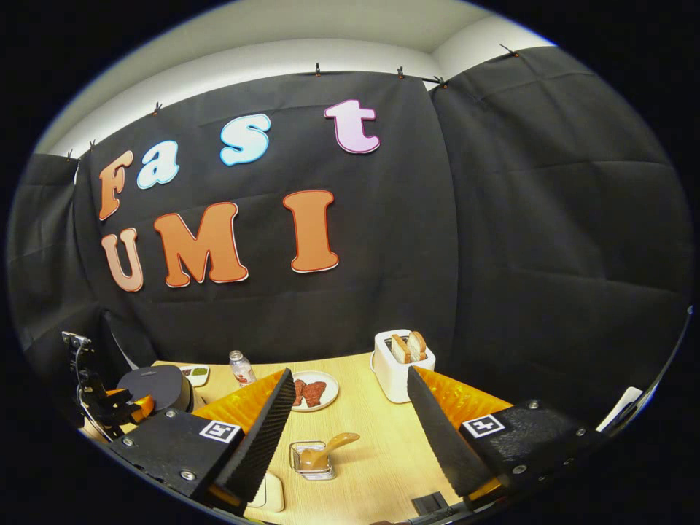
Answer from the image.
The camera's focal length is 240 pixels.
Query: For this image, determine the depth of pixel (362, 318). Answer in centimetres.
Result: 85.3 cm
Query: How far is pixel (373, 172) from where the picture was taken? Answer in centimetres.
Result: 76.1 cm
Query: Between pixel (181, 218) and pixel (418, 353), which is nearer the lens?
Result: Pixel (418, 353)
